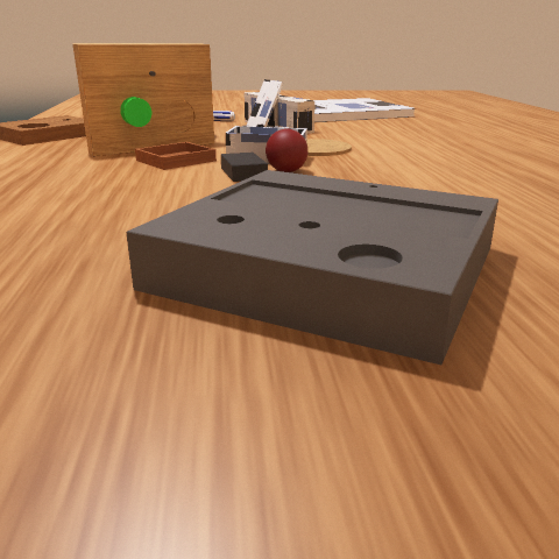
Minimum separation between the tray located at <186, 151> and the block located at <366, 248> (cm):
18
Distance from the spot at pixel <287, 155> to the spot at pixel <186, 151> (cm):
16
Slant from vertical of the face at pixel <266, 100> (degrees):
28
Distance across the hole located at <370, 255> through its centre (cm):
3
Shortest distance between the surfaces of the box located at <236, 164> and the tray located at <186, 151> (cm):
3
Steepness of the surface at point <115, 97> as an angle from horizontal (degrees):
89
